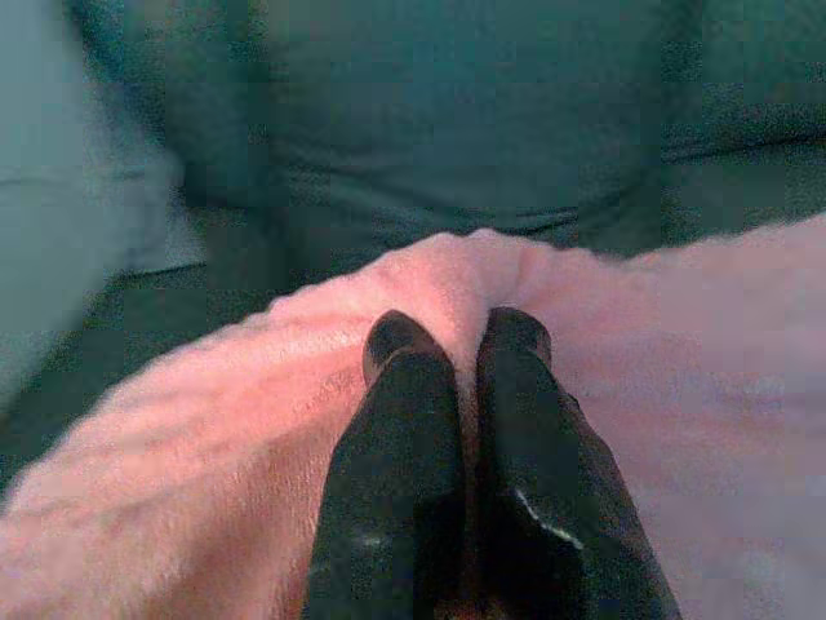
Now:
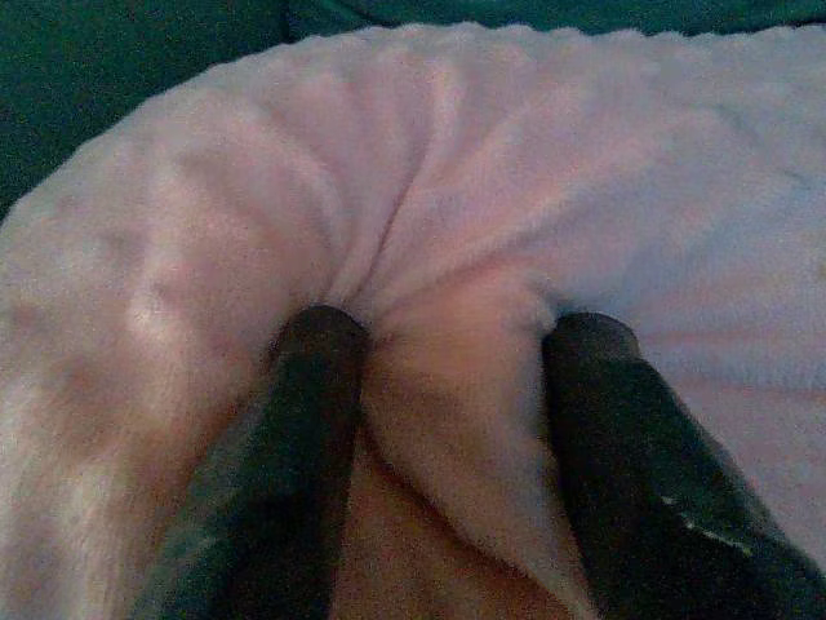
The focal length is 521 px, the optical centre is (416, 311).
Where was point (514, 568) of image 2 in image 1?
out of view
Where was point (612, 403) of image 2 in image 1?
on the gripper
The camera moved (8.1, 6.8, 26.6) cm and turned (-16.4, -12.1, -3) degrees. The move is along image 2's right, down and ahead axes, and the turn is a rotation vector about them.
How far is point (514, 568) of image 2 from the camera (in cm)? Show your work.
Same point in image 1: out of view, so can't triangulate
Depth: about 6.8 cm
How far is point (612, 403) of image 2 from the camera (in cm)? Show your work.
Same point in image 1: it moves with the camera, so can't triangulate
Depth: about 6.7 cm
